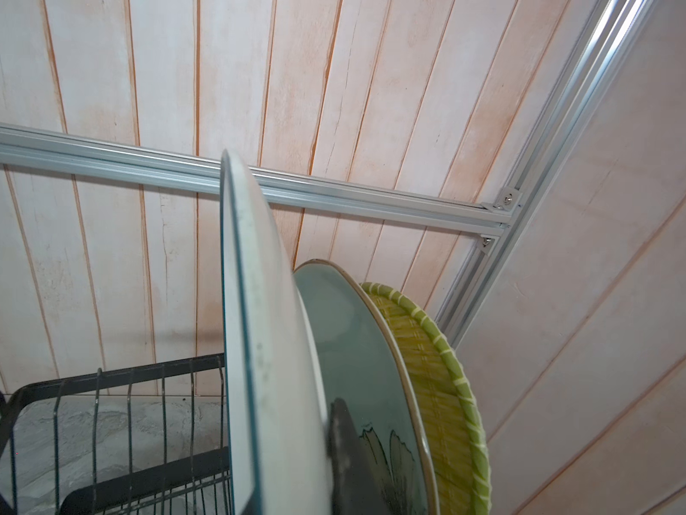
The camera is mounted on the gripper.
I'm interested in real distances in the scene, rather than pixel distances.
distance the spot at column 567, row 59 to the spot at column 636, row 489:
421 mm.
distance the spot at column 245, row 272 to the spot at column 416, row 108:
357 mm.
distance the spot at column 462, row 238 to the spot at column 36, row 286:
617 mm.
